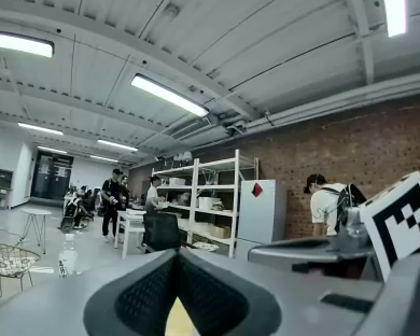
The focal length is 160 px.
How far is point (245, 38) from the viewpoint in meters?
1.61

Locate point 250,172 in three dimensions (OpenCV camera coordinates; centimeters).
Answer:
(75.9, 9.0, 310.2)

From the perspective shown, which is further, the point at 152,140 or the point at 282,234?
the point at 152,140

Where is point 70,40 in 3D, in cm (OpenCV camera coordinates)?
(-162.0, -164.6, 123.0)

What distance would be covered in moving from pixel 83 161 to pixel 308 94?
645.0cm

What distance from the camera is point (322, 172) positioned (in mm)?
2292

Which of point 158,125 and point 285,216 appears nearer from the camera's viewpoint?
point 285,216

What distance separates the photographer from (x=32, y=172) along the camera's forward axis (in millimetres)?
3524

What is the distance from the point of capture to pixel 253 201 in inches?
90.49

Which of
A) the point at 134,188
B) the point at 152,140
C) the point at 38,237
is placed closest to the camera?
the point at 38,237

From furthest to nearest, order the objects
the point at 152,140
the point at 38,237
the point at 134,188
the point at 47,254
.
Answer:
the point at 134,188 → the point at 152,140 → the point at 38,237 → the point at 47,254

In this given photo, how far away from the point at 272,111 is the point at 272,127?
1.569 feet

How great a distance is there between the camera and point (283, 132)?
2.83 meters

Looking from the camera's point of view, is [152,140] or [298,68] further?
[152,140]

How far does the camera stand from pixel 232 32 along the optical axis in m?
1.51

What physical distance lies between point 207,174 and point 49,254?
134.84 inches

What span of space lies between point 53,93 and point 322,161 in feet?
15.94

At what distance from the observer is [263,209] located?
2179 mm

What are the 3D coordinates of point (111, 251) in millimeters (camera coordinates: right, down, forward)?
(-1814, 1633, 2514)

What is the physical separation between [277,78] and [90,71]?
2797 millimetres

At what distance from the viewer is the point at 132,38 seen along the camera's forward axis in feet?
4.61

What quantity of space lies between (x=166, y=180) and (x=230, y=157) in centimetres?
197.0

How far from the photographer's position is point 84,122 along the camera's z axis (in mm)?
3387
